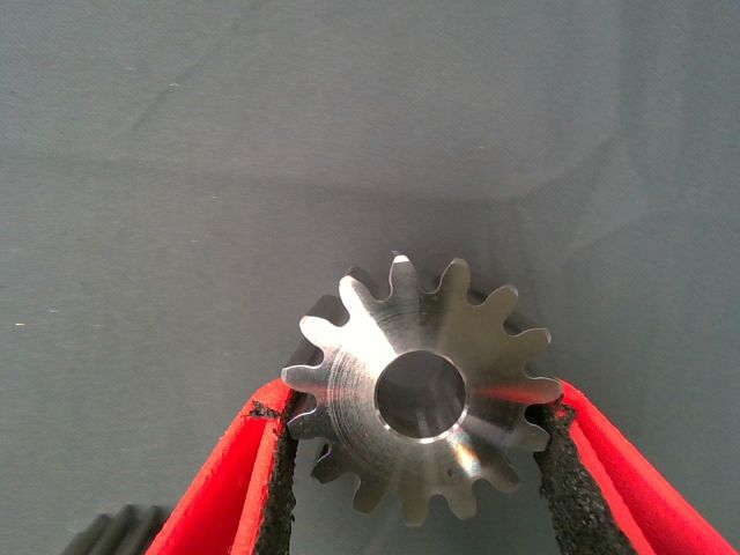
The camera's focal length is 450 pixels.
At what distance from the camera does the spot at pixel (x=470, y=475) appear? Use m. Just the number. 0.077
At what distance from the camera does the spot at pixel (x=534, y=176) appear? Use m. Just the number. 0.149
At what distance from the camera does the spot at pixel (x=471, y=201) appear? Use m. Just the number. 0.146
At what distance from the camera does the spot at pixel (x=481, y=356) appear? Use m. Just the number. 0.077
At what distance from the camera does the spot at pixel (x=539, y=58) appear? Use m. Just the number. 0.152
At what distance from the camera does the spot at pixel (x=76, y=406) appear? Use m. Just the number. 0.132
